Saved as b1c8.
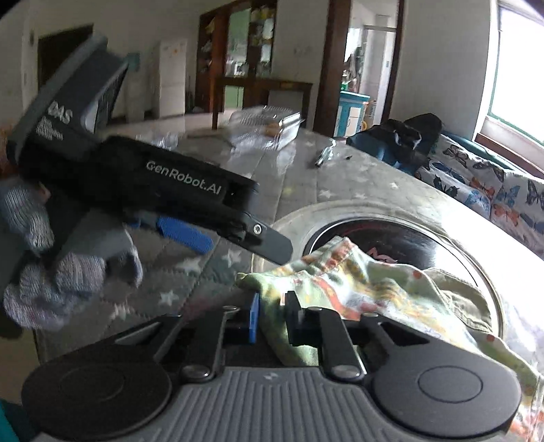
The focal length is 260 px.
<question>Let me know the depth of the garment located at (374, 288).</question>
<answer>0.7 feet</answer>
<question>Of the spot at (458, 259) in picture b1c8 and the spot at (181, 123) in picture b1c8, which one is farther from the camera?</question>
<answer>the spot at (181, 123) in picture b1c8</answer>
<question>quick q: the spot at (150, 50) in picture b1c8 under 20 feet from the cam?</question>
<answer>yes</answer>
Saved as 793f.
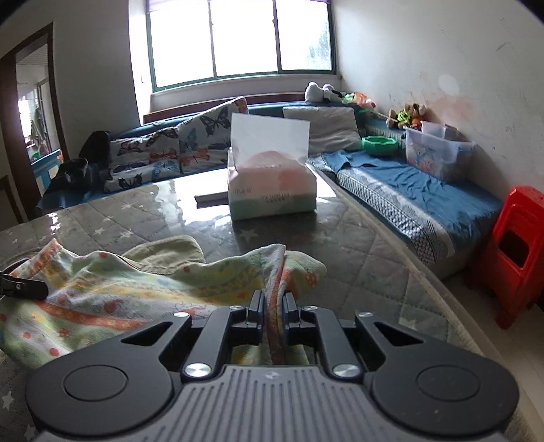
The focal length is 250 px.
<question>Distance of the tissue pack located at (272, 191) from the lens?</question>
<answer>1.1 feet</answer>
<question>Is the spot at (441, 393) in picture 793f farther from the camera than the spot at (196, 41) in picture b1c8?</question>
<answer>no</answer>
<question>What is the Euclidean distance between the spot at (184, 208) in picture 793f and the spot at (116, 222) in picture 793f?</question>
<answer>0.4 feet</answer>
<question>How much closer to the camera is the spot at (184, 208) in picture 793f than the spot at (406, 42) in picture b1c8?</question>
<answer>3.8 feet</answer>
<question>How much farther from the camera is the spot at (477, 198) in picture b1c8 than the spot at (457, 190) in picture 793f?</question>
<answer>0.5 feet</answer>
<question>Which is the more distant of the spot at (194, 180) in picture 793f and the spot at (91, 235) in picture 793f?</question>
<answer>the spot at (194, 180) in picture 793f</answer>
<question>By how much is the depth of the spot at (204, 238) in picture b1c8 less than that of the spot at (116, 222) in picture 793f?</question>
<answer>0.5 feet</answer>
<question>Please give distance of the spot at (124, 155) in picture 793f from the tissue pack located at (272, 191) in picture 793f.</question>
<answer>5.9 feet</answer>
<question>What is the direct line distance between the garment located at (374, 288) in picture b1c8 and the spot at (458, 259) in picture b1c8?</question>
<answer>0.6 feet</answer>
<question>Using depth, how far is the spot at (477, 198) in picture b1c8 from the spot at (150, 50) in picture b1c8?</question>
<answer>16.7 feet</answer>
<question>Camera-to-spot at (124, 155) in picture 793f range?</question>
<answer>5.3 feet</answer>
